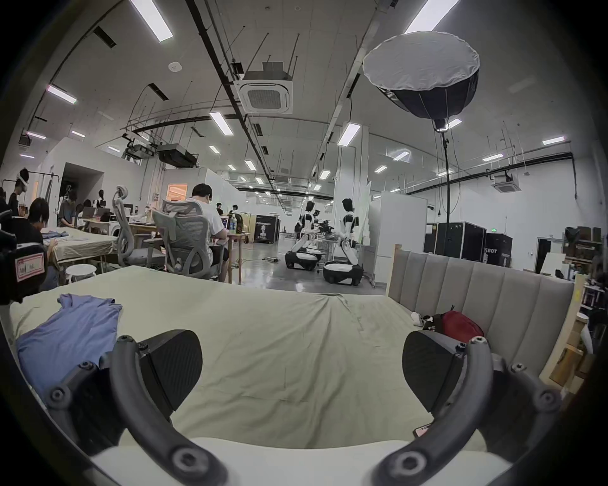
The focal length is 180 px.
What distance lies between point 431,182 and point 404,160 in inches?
69.44

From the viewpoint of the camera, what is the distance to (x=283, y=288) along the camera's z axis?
2.615m

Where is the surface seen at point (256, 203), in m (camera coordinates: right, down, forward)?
(-2.170, -1.809, 7.841)

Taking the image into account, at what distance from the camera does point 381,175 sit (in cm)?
752.2

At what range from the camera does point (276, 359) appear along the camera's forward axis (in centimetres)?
47.0

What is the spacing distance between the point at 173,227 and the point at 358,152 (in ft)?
21.025

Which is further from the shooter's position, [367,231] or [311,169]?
[311,169]

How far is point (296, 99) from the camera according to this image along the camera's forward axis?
4490mm

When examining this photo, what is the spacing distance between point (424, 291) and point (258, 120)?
24.365 feet

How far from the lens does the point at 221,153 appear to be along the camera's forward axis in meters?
7.172

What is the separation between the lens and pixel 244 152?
6.965 m

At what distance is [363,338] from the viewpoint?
63.5 centimetres

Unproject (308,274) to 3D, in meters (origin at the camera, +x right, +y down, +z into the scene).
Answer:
(0.092, 0.638, 3.604)

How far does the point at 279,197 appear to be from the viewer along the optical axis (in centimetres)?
781.9

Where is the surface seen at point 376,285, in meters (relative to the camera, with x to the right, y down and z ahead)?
(1.345, 0.786, 3.093)

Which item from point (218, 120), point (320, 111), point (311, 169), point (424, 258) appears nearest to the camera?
point (424, 258)

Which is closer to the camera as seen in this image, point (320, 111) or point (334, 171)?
point (320, 111)

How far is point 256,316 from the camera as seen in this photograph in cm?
73.6

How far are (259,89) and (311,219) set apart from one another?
2817mm

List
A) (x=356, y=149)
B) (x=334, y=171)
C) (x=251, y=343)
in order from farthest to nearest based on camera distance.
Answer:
(x=334, y=171)
(x=356, y=149)
(x=251, y=343)

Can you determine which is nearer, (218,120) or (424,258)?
(424,258)

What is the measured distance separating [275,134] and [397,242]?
644.0cm

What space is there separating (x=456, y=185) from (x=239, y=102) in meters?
7.858
